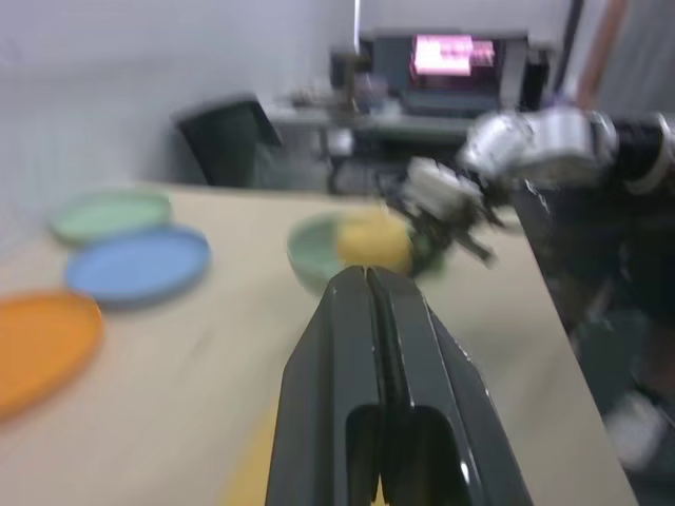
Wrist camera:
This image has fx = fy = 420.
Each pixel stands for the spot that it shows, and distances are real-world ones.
Prompt: What's the length of the vector from the spot at (63, 293) to the spot at (55, 412)? A rough figure will do.
Response: 0.18 metres

Prompt: From where this photo was taken, how far away is the spot at (650, 183)? A rough figure will do.
Response: 0.38 metres

Prompt: Looking at this photo, what's the depth of the spot at (610, 471)? A rough figure will do.
Response: 0.34 metres

Prompt: What's the distance from my viewpoint to the spot at (55, 412)? A rough figure will do.
Response: 0.38 metres

